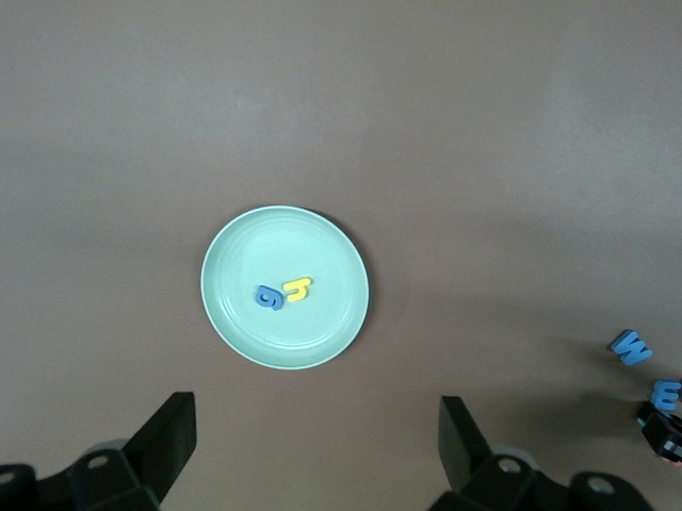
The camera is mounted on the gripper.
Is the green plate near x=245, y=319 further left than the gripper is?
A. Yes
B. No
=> A
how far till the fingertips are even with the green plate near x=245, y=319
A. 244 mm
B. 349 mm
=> B
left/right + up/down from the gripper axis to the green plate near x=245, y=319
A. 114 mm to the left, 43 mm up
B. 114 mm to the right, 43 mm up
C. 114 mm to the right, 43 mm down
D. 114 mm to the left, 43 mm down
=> D
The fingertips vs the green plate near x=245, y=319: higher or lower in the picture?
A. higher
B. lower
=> B
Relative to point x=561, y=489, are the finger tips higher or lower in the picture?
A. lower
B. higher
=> B
